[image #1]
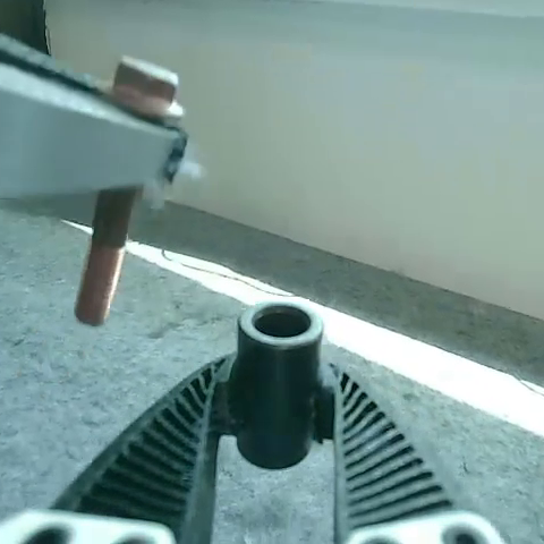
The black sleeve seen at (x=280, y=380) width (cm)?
The black sleeve seen at (x=280, y=380) is roughly 2.0 centimeters across.
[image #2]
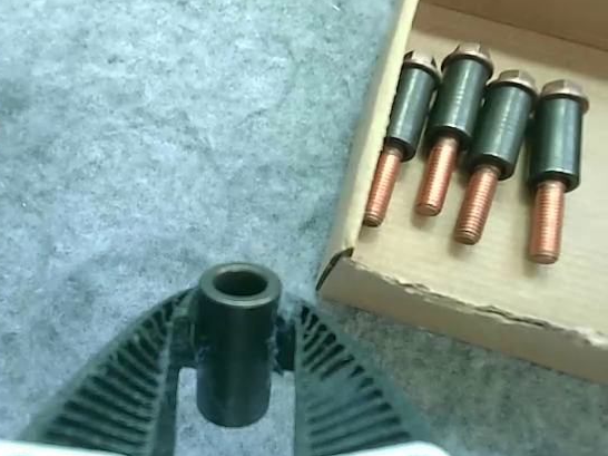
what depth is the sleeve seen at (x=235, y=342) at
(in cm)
Relative to the camera, the sleeve seen at (x=235, y=342) sits at a depth of 11.1 centimeters.
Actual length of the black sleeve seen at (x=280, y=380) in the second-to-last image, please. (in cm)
Based on the photo, the length of the black sleeve seen at (x=280, y=380) in the second-to-last image is estimated at 3.7 centimeters.
